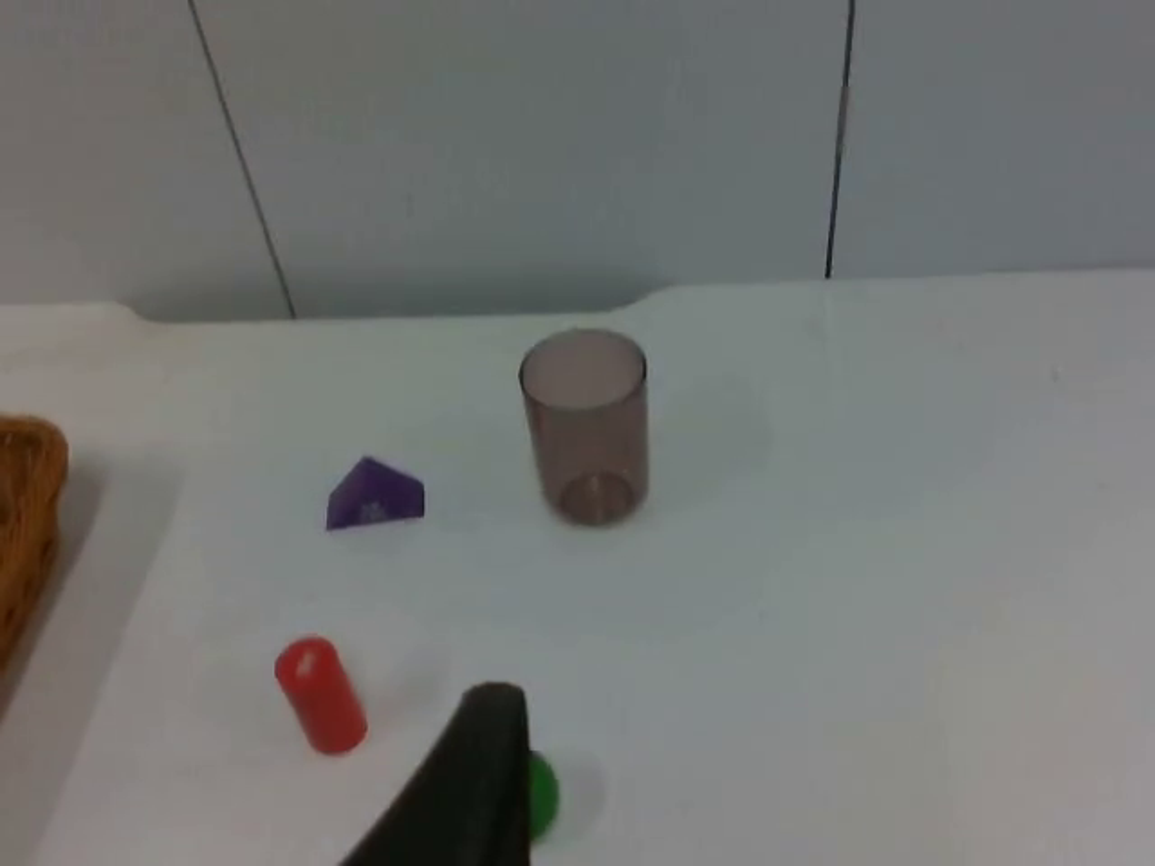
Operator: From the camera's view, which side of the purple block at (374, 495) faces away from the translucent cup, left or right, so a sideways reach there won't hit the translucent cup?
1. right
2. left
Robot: 2
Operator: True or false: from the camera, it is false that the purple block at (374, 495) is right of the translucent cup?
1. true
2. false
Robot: 1
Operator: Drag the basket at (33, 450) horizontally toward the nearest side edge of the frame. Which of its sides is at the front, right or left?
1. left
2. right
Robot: 1
